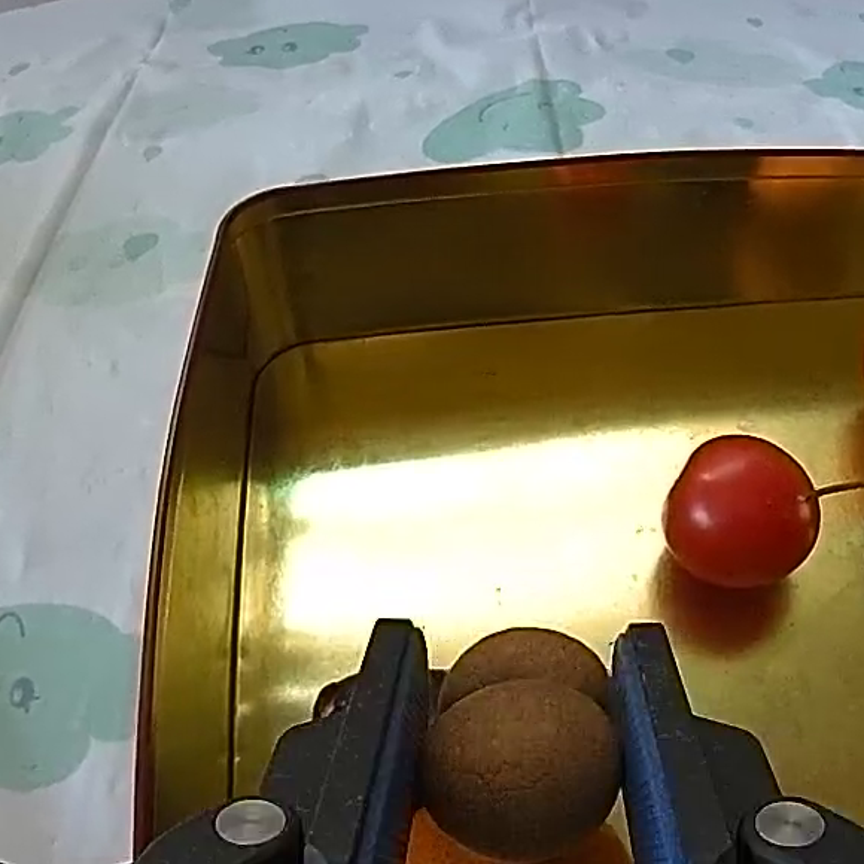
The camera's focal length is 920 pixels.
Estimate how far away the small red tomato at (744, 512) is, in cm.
18.0
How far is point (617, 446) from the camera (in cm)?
21.0
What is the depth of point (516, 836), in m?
0.097
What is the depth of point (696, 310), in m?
0.240
